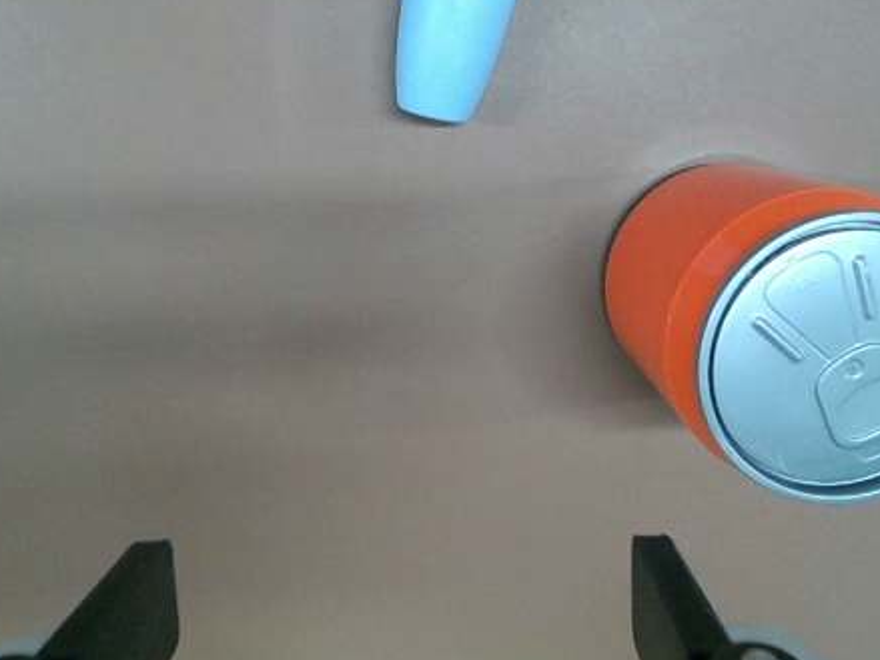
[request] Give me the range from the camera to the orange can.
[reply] roughly 41.1 centimetres
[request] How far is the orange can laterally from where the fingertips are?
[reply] right: 20.1 centimetres
